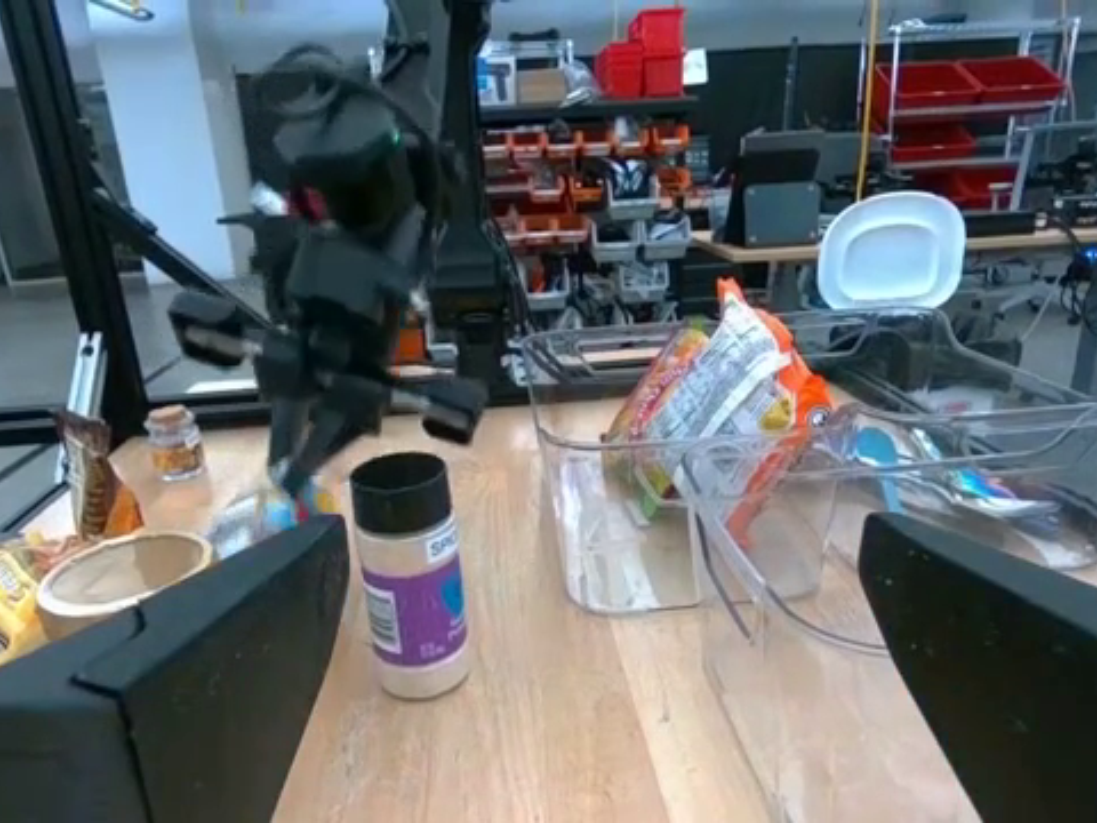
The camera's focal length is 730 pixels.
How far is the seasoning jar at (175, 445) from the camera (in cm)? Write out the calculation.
Physical size ≈ 6.3 cm
Opposite edges: (169, 405), (181, 478)
Apparent size = sqrt((181 - 169)^2 + (478 - 405)^2) = 74 px
Depth = focal length * physical size / apparent size = 730 * 6.3 / 74 = 62.1 cm
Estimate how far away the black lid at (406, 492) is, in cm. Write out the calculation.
Physical size ≈ 4.3 cm
Opposite edges: (352, 499), (449, 487)
Apparent size = sqrt((449 - 352)^2 + (499 - 487)^2) = 98 px
Depth = focal length * physical size / apparent size = 730 * 4.3 / 98 = 32.0 cm
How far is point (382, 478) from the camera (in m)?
0.34
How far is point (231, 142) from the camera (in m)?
4.94
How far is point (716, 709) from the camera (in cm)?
33.9
